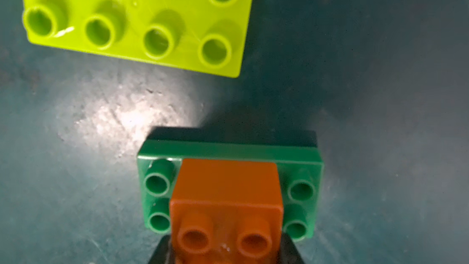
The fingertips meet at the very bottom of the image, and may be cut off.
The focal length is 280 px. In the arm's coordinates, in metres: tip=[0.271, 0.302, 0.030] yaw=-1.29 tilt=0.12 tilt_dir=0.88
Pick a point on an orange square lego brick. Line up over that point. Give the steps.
Orange square lego brick: at (226, 193)
Where the gripper would land: (218, 254)
Gap right in the picture ≈ 0.002 m
Gap up in the picture ≈ 0.028 m
Picture right, in the arm's axes = (cos(yaw), sin(yaw)) = (cos(-1.29), sin(-1.29)) = (0.277, -0.961)
Picture up, in the arm's axes = (-sin(yaw), cos(yaw)) = (0.961, 0.277)
Move = gap right × picture right + gap up × picture up = 0.002 × (0.277, -0.961) + 0.028 × (0.961, 0.277) = (0.027, 0.006) m
Target = tip + move = (0.271, 0.302) + (0.027, 0.006) = (0.298, 0.308) m
Length of the move = √(0.027² + 0.006²) = 0.028 m
Lined up to begin with (within 0.02 m)? 0.028 ≥ 0.02, so no
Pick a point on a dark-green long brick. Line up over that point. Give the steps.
Dark-green long brick: at (226, 149)
Where the gripper would land: (218, 254)
Gap right in the picture ≈ 0.001 m
Gap up in the picture ≈ 0.029 m
Picture right, in the arm's axes = (cos(yaw), sin(yaw)) = (cos(-1.29), sin(-1.29)) = (0.277, -0.961)
Picture up, in the arm's axes = (-sin(yaw), cos(yaw)) = (0.961, 0.277)
Move = gap right × picture right + gap up × picture up = 0.001 × (0.277, -0.961) + 0.029 × (0.961, 0.277) = (0.028, 0.007) m
Target = tip + move = (0.271, 0.302) + (0.028, 0.007) = (0.299, 0.309) m
Length of the move = √(0.028² + 0.007²) = 0.029 m
Lined up to begin with (within 0.02 m)? 0.029 ≥ 0.02, so no
